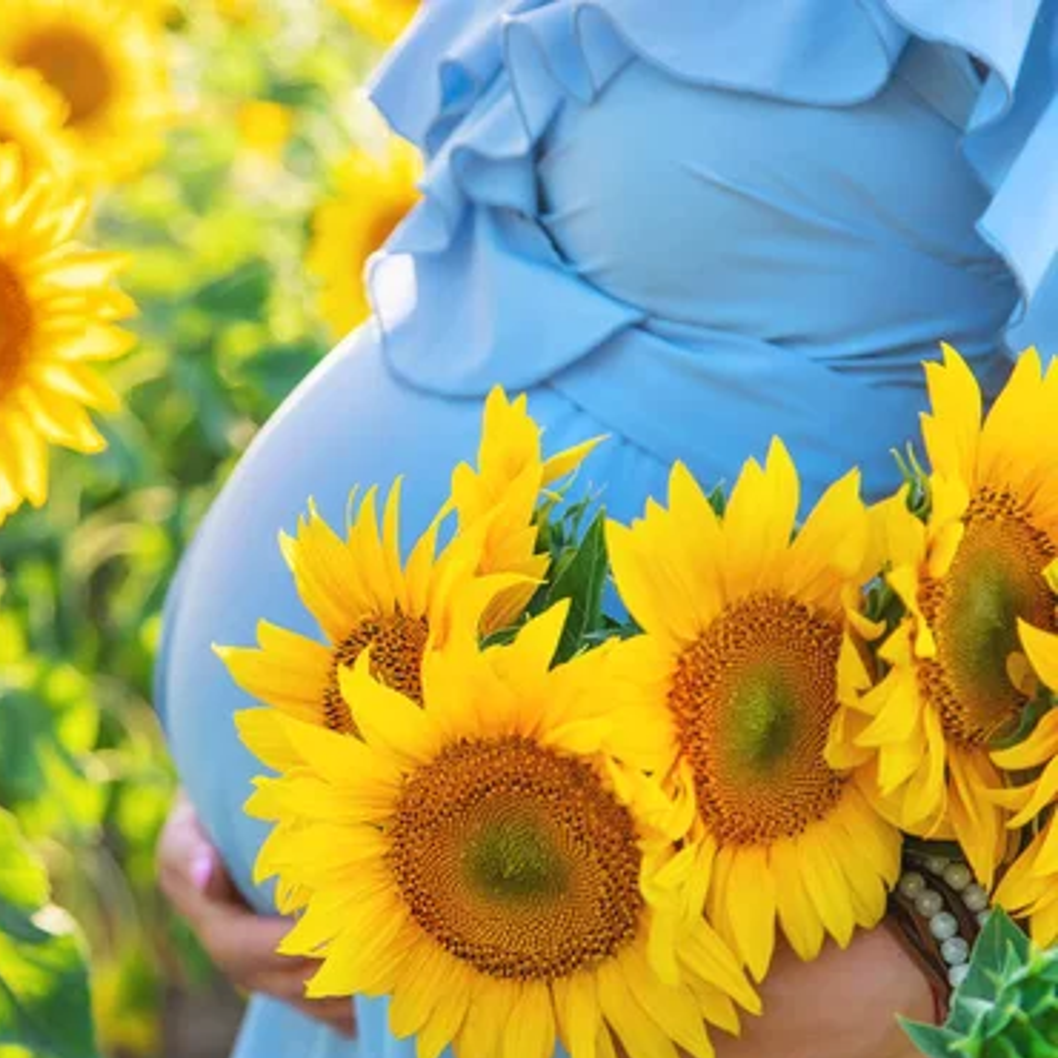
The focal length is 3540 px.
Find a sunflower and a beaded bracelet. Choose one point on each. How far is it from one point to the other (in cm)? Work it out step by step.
Sunflower: at (762, 699), depth ≈ 124.5 cm
Beaded bracelet: at (939, 919), depth ≈ 130.0 cm
Difference in the image plane ≈ 11.1 cm
Depth difference = 130.0 - 124.5 = 5.5 cm
Distance = √(difference in the image plane² + depth difference²) = √(11.1² + 5.5²) = 12.4 cm
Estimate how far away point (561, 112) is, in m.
1.515
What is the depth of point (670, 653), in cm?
124.0
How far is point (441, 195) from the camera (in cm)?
156.5
